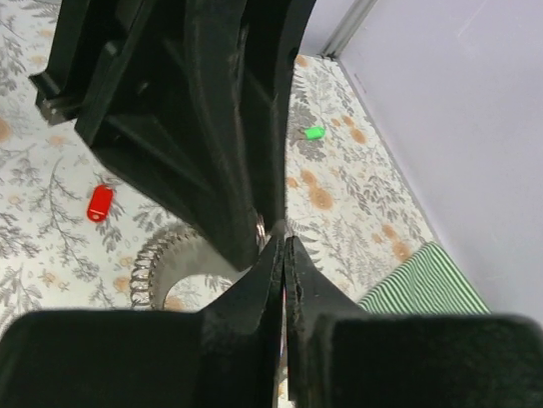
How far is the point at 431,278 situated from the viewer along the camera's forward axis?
64.9cm

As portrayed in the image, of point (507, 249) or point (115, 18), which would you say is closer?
point (115, 18)

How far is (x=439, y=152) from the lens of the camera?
74.3 cm

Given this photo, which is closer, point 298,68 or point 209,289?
point 209,289

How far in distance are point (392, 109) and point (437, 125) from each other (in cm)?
12.0

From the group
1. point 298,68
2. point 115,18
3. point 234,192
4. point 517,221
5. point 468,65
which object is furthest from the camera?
point 298,68

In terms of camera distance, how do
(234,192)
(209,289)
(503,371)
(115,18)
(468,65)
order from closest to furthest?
(503,371)
(115,18)
(234,192)
(209,289)
(468,65)

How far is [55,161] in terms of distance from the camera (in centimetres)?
46.5

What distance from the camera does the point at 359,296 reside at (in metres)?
0.568

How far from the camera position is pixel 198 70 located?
109mm

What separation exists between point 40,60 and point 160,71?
1.670 feet

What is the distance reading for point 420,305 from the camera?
60.3 cm

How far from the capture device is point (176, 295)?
447 mm

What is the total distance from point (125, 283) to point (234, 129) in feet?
1.143

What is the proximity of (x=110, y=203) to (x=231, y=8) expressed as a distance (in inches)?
15.89

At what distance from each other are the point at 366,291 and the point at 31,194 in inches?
17.76

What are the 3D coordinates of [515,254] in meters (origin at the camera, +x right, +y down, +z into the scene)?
(0.411, 0.085, 0.637)

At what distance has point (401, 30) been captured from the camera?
0.795 m

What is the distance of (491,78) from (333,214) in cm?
36.2

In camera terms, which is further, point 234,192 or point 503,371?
point 234,192

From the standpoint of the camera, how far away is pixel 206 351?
0.033 metres

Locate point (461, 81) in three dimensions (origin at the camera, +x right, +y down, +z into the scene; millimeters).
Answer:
(350, -225, 695)

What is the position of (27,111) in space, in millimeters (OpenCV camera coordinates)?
(-297, -113, 483)
